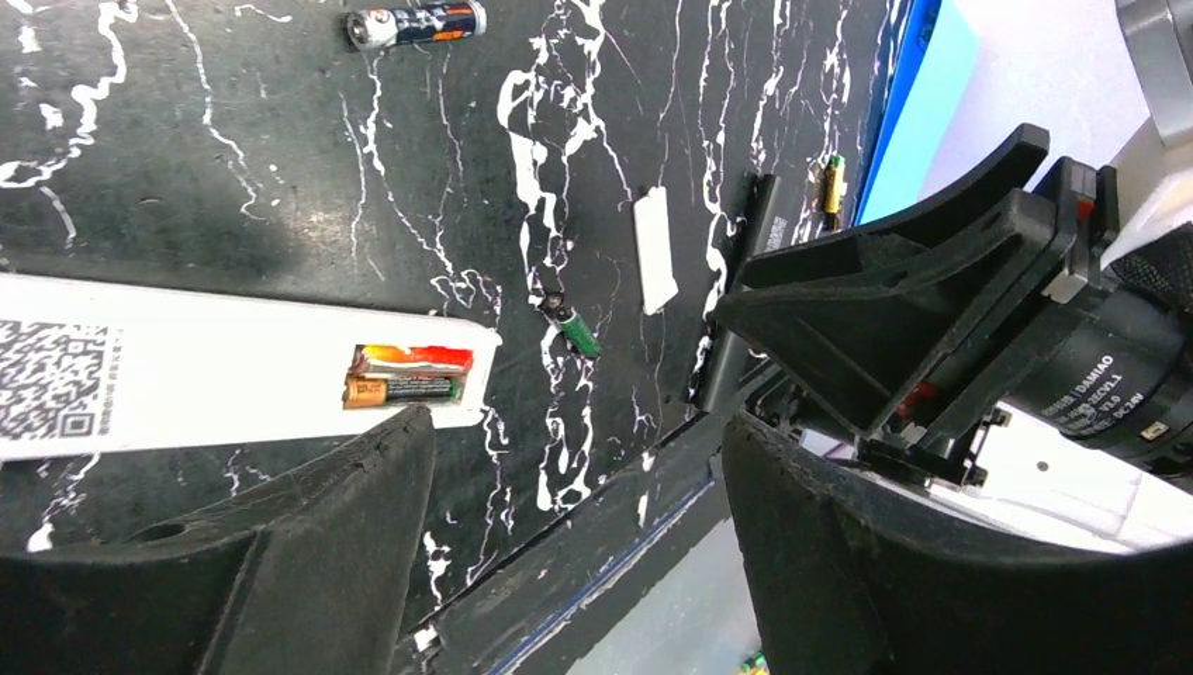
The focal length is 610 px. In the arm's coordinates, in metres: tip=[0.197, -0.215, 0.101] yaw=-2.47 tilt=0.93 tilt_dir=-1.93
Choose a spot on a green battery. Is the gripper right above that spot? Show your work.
Green battery: at (553, 305)
Going straight down, the gripper lands at: (408, 335)
Error right in the picture ≈ 0.078 m
Error up in the picture ≈ -0.017 m (measured in the arm's xy plane; from this camera angle, the point appears above the landing spot)
Picture right, in the arm's axes = (cos(yaw), sin(yaw)) = (cos(-2.47), sin(-2.47)) = (-0.783, -0.622)
Picture up, in the arm's axes = (-sin(yaw), cos(yaw)) = (0.622, -0.783)
Move = error right * picture right + error up * picture up = 0.078 * (-0.783, -0.622) + (-0.017) * (0.622, -0.783) = (-0.072, -0.035) m
Target = tip + move = (0.197, -0.215) + (-0.072, -0.035) = (0.125, -0.250) m
Distance to move = sqrt((-0.072)^2 + (-0.035)^2) = 0.080 m
Lined up (within 0.02 m)? 0.080 >= 0.02, so no
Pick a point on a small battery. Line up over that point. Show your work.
Small battery: at (370, 393)
Going straight down, the gripper lands at: (408, 335)
Error right in the picture ≈ -0.016 m
Error up in the picture ≈ -0.014 m
Picture right, in the arm's axes = (cos(yaw), sin(yaw)) = (cos(-2.47), sin(-2.47)) = (-0.783, -0.622)
Picture up, in the arm's axes = (-sin(yaw), cos(yaw)) = (0.622, -0.783)
Move = error right * picture right + error up * picture up = -0.016 * (-0.783, -0.622) + (-0.014) * (0.622, -0.783) = (0.004, 0.021) m
Target = tip + move = (0.197, -0.215) + (0.004, 0.021) = (0.201, -0.194) m
Distance to move = sqrt(0.004^2 + 0.021^2) = 0.021 m
Lined up to begin with (within 0.02 m)? 0.021 >= 0.02, so no
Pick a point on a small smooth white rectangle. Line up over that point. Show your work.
Small smooth white rectangle: at (652, 225)
Going straight down, the gripper lands at: (408, 335)
Error right in the picture ≈ 0.152 m
Error up in the picture ≈ 0.002 m
Picture right, in the arm's axes = (cos(yaw), sin(yaw)) = (cos(-2.47), sin(-2.47)) = (-0.783, -0.622)
Picture up, in the arm's axes = (-sin(yaw), cos(yaw)) = (0.622, -0.783)
Move = error right * picture right + error up * picture up = 0.152 * (-0.783, -0.622) + 0.002 * (0.622, -0.783) = (-0.118, -0.096) m
Target = tip + move = (0.197, -0.215) + (-0.118, -0.096) = (0.079, -0.311) m
Distance to move = sqrt((-0.118)^2 + (-0.096)^2) = 0.152 m
Lined up to begin with (within 0.02 m)? 0.152 >= 0.02, so no
